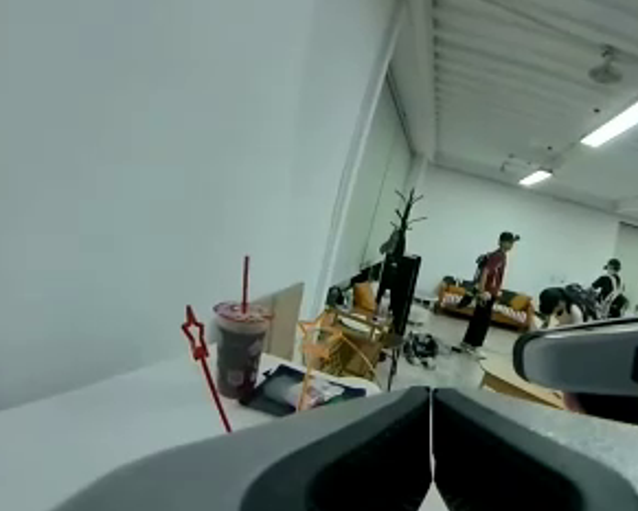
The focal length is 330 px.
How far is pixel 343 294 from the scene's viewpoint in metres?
3.324

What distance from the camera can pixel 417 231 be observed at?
4.335m

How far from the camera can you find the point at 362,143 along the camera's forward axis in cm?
175.1

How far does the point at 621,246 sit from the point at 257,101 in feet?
15.894

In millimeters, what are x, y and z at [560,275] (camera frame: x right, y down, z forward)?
(3107, 326, 3570)

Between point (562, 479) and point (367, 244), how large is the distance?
147.26 inches

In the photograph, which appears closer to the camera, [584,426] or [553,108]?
[584,426]

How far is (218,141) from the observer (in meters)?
0.795

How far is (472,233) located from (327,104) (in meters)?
3.409

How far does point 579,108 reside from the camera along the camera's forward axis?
7.395 feet

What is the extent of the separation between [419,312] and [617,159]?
3.259 meters

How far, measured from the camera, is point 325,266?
1.822 m

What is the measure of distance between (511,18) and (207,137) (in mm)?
2148

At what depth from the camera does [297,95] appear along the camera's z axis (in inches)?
41.47

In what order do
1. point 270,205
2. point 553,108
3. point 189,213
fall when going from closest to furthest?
point 189,213, point 270,205, point 553,108

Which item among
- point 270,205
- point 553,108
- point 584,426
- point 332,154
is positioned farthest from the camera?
point 553,108

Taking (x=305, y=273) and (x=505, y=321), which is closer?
(x=305, y=273)

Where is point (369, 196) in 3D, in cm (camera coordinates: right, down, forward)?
(48.4, -58.9, 325.1)

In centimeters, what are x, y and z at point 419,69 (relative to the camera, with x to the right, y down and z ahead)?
(76.9, -157.5, 243.6)

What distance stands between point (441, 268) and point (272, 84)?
12.503 feet

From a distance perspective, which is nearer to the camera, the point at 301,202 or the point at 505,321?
the point at 301,202

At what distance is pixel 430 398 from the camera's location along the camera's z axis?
99 millimetres

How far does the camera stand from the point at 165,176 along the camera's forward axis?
2.246ft
